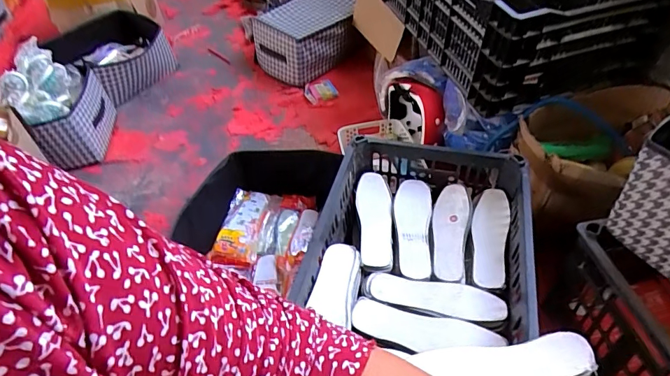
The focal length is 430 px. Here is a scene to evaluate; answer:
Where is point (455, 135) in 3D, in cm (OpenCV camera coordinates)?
(29.5, -12.9, 105.4)

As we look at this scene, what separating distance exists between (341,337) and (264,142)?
1.18 m

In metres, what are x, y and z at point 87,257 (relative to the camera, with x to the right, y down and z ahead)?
(-0.109, 0.031, 0.190)

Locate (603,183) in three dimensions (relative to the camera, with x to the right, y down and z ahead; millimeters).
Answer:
(489, -8, 784)

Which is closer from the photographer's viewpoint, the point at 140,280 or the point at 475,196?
the point at 140,280

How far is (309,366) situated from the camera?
0.28 m

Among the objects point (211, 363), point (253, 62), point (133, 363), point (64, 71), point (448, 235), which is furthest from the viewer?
point (253, 62)

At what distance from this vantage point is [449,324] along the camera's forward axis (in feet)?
2.24

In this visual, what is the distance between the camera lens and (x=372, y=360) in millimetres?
280

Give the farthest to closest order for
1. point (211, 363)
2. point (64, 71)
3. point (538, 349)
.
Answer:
point (64, 71), point (538, 349), point (211, 363)

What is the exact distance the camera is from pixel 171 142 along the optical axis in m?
1.44

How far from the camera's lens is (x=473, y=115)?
1.03 m

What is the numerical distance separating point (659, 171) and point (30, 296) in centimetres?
68.2

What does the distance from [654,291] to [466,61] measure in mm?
598

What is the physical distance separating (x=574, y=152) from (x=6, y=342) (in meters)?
1.02

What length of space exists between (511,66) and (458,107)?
0.734 feet

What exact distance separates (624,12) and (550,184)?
352mm

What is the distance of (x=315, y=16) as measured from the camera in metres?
1.78

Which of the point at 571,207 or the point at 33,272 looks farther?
the point at 571,207

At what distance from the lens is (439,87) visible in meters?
1.19

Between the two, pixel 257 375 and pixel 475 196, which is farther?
pixel 475 196

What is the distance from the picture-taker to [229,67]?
6.178 ft

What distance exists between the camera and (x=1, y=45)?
7.200 ft
